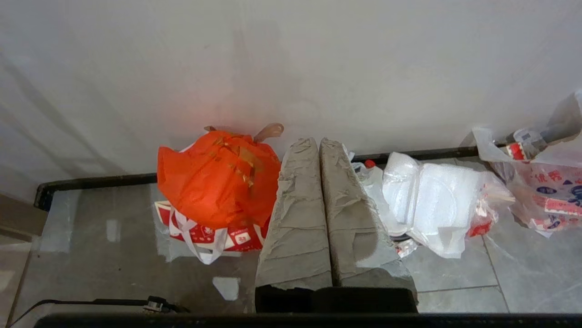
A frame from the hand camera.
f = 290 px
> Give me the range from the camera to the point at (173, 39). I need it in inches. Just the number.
17
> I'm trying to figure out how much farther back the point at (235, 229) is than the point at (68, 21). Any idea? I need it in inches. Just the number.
10
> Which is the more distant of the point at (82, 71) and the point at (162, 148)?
point at (162, 148)
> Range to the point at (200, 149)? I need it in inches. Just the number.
23
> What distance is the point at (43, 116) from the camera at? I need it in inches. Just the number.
23
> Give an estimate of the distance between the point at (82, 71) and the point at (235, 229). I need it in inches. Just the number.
16
